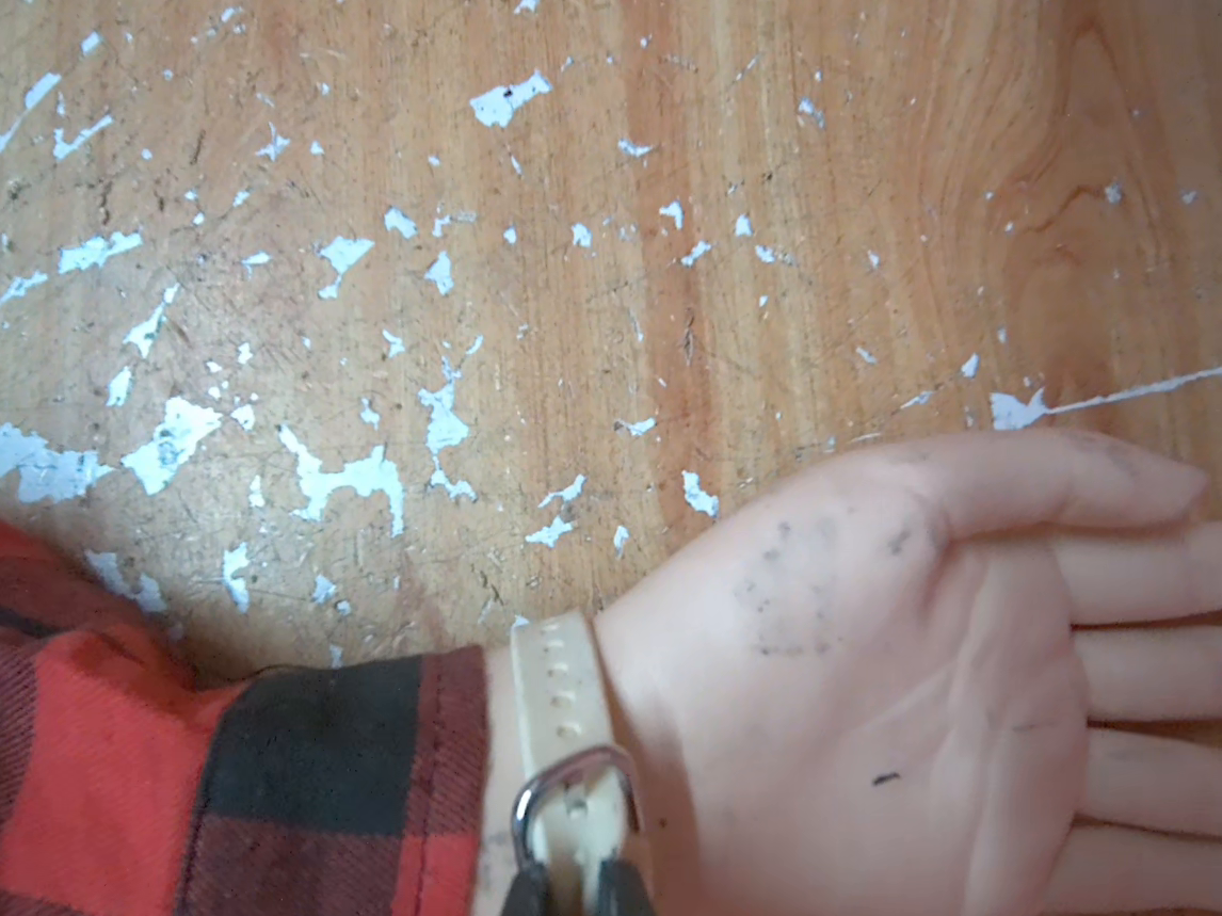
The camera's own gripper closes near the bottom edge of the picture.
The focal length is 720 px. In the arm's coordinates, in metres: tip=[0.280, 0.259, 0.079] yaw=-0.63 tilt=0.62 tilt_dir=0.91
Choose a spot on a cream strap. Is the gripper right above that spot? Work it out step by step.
Cream strap: at (572, 820)
Spot straight below the gripper: (580, 909)
Error right in the picture ≈ -0.001 m
Error up in the picture ≈ 0.010 m
Picture right, in the arm's axes = (cos(yaw), sin(yaw)) = (cos(-0.63), sin(-0.63)) = (0.808, -0.589)
Picture up, in the arm's axes = (-sin(yaw), cos(yaw)) = (0.589, 0.808)
Move = error right × picture right + error up × picture up = -0.001 × (0.808, -0.589) + 0.010 × (0.589, 0.808) = (0.005, 0.009) m
New position = tip + move = (0.280, 0.259) + (0.005, 0.009) = (0.285, 0.268) m
Length of the move = √(0.005² + 0.009²) = 0.010 m
Lined up (within 0.02 m)? 0.010 < 0.02, so yes
